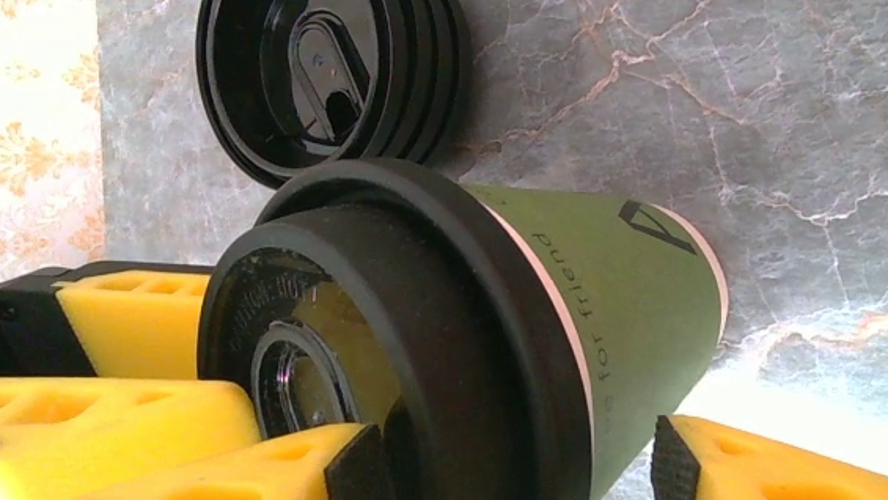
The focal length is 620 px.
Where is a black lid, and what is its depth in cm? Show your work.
Location: (333, 52)
Endpoints: (197, 63), (462, 18)
Apparent size = sqrt((462 - 197)^2 + (63 - 18)^2) = 269 px
Actual size: about 9.8 cm
Distance = focal length * actual size / apparent size = 620 * 9.8 / 269 = 22.6 cm
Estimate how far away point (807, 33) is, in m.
0.159
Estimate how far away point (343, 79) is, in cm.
20.9
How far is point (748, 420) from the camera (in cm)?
17.7
